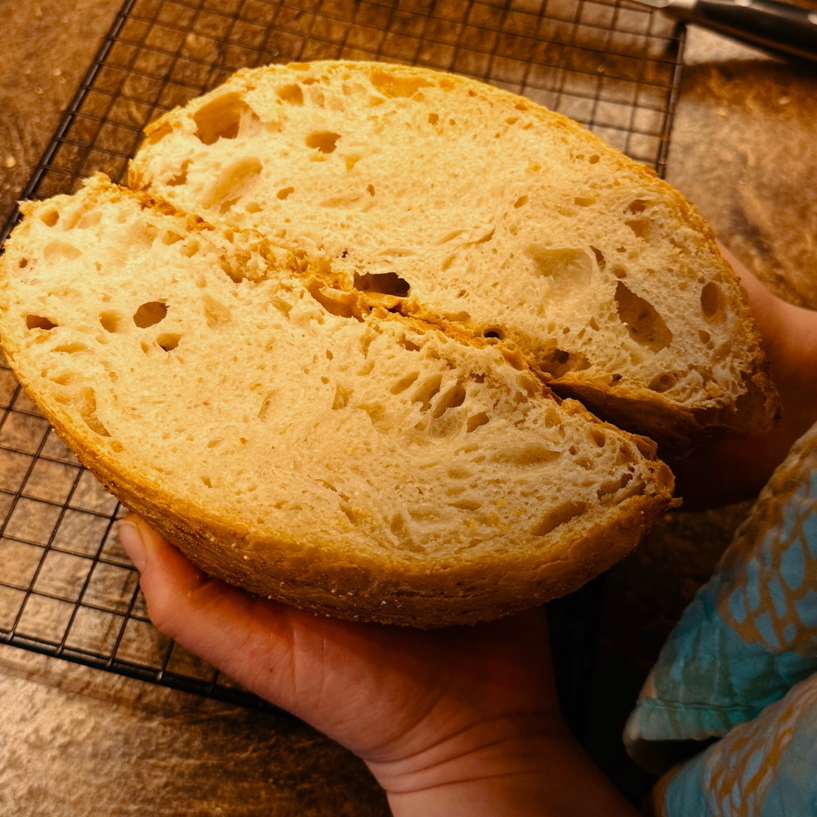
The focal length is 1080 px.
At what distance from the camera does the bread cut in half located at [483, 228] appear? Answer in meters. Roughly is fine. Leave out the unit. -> 0.35
